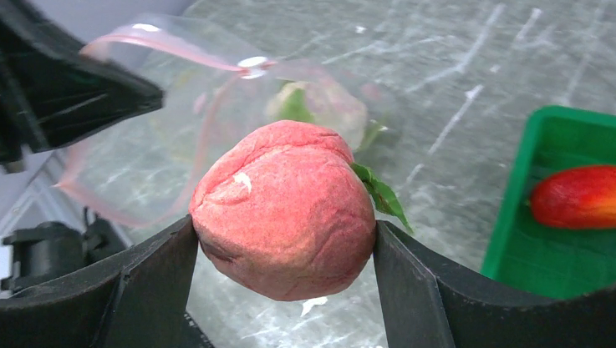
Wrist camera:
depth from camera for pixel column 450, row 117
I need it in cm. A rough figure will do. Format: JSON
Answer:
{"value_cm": 41}
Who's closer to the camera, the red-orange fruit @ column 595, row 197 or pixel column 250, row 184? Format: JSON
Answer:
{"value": "pixel column 250, row 184"}
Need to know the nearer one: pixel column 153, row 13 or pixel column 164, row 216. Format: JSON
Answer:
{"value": "pixel column 164, row 216"}
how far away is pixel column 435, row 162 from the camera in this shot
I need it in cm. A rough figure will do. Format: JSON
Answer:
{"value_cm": 40}
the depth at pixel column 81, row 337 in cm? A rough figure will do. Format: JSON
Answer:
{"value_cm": 7}
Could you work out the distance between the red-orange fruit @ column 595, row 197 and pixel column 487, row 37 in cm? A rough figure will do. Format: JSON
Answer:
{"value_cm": 22}
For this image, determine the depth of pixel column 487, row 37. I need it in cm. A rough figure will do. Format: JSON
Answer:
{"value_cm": 43}
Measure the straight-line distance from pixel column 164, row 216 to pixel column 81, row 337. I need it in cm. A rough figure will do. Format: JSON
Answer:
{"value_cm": 47}
